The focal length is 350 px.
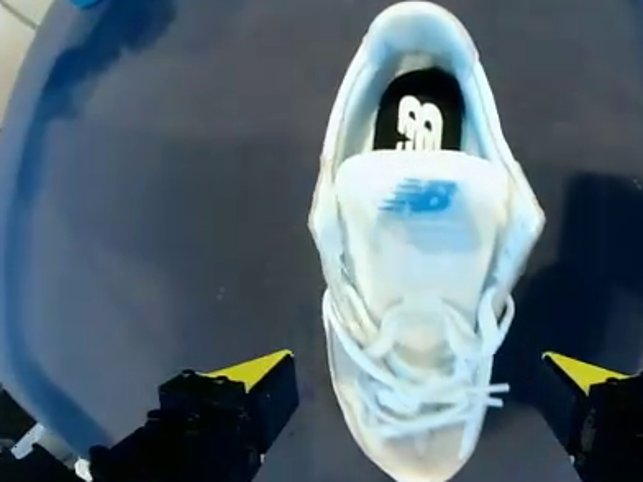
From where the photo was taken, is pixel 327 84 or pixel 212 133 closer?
pixel 327 84

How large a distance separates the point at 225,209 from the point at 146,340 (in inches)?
5.87

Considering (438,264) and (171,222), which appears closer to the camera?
(438,264)

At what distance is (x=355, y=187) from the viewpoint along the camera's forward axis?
138 mm

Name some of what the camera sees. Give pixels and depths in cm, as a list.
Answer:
- black insole [417,117]: 19.4 cm
- shoe [420,256]: 13.6 cm

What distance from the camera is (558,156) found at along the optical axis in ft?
0.694

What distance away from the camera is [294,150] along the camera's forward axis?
10.24 inches

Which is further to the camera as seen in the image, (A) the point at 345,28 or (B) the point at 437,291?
(A) the point at 345,28

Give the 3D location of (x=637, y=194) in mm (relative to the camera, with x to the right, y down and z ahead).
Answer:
(252, -39, 192)

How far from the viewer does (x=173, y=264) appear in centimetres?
28.3

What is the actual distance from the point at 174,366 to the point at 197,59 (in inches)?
11.02

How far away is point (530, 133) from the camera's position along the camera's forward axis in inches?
8.56

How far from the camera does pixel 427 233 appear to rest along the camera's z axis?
0.434 ft

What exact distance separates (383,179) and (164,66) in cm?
30.1

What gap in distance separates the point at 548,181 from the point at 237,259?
0.247 metres

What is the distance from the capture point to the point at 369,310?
148mm

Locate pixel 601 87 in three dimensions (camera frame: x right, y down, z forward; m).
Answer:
(0.229, -0.136, 0.201)

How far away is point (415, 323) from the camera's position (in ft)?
0.462
